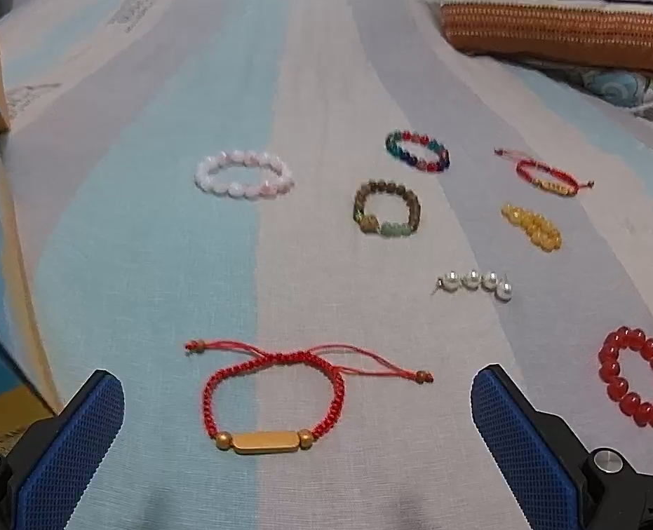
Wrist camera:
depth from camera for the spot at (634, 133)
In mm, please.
582mm.
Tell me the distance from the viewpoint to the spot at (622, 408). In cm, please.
20.8cm.
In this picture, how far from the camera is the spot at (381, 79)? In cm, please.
58.1cm.
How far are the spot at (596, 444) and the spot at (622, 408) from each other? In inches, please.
1.5in.
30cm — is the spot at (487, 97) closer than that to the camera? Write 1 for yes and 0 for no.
0
